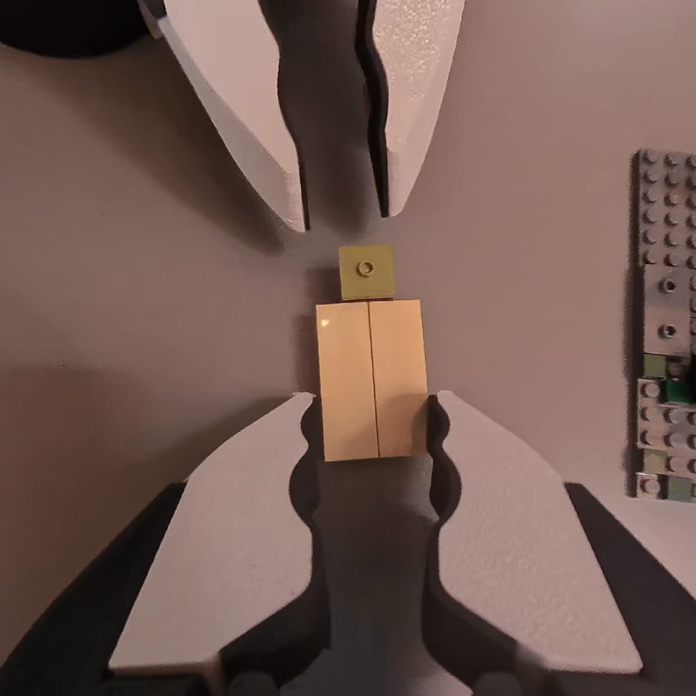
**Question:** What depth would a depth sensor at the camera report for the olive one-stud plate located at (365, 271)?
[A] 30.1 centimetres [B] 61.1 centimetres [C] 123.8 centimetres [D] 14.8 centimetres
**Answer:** [D]

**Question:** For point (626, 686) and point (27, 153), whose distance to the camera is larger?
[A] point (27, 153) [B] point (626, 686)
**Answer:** [A]

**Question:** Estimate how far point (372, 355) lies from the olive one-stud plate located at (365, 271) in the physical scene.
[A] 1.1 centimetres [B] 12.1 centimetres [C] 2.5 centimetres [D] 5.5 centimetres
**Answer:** [C]

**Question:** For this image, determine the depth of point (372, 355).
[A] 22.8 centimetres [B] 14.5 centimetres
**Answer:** [B]

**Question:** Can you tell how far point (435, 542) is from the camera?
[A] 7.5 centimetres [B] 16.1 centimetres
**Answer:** [A]

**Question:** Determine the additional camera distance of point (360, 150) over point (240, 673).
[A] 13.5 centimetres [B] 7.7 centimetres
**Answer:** [A]

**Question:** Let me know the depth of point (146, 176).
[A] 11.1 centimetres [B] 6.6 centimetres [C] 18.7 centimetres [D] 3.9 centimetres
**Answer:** [C]

